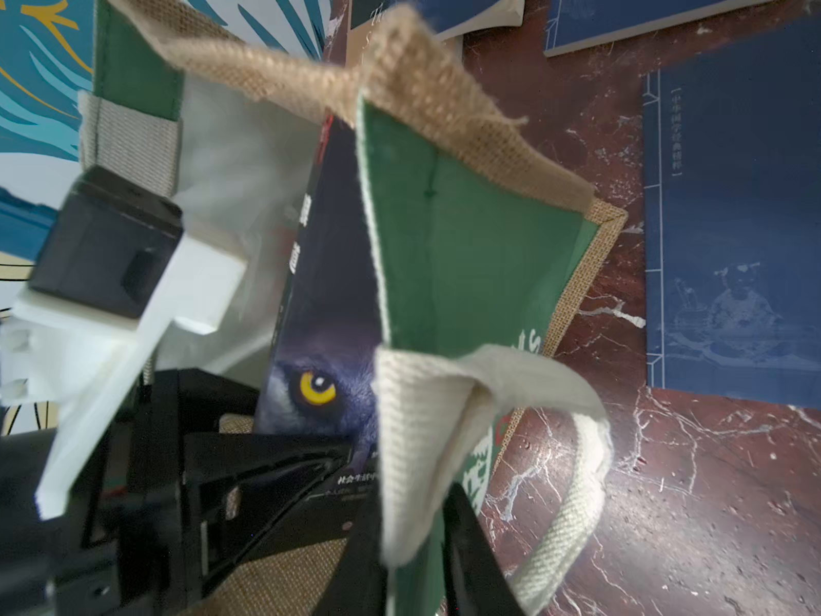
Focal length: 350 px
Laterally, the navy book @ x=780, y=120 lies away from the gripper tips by 191 mm right.
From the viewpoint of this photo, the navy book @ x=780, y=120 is 181 mm away.
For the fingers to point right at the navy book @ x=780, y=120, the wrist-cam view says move up.
